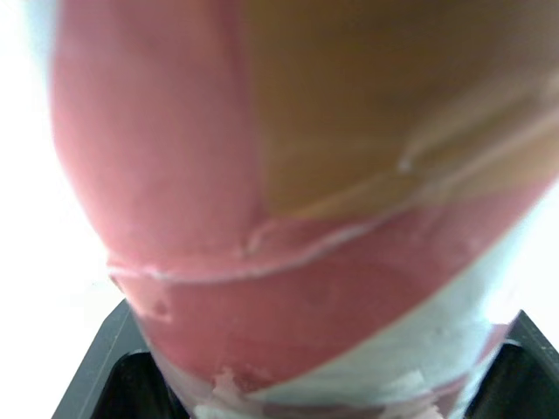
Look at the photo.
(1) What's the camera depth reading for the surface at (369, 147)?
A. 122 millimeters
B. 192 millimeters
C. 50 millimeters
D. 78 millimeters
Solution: D. 78 millimeters
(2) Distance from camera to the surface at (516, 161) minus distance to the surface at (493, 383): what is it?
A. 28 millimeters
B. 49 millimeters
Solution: B. 49 millimeters
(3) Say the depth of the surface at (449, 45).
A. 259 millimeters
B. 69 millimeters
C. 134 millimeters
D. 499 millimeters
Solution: B. 69 millimeters
